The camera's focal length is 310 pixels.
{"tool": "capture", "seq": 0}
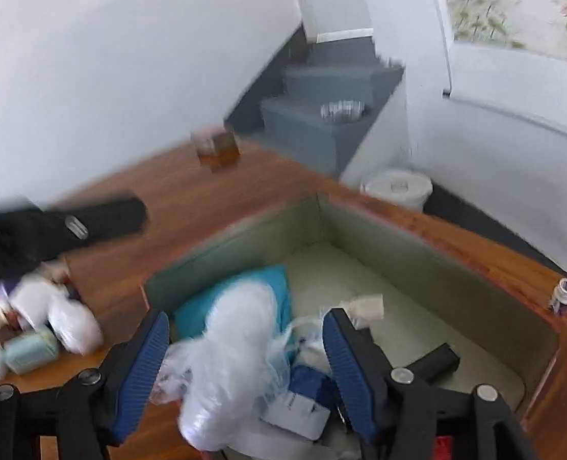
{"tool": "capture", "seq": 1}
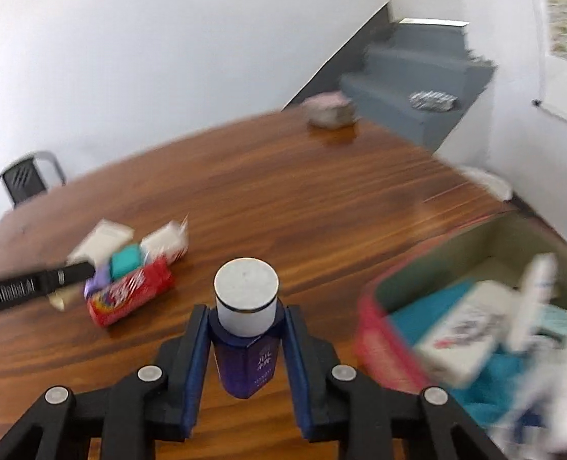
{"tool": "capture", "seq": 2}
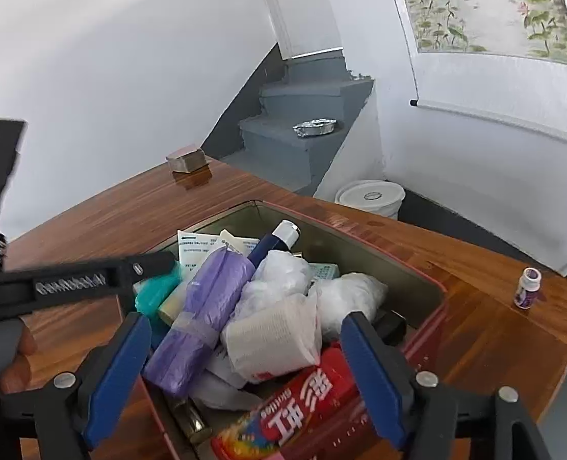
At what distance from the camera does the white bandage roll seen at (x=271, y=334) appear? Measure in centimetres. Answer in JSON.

{"answer_cm": 14.9}

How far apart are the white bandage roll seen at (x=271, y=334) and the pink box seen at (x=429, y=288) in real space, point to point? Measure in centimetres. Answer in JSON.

{"answer_cm": 10.5}

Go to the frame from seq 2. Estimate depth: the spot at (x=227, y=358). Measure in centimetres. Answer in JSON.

{"answer_cm": 18.8}

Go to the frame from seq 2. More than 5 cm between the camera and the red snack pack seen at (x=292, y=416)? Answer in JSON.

{"answer": true}

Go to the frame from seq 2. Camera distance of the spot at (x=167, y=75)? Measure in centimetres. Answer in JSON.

{"answer_cm": 171.1}

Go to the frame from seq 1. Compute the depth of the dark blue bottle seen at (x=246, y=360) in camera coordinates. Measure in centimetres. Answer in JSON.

{"answer_cm": 10.8}

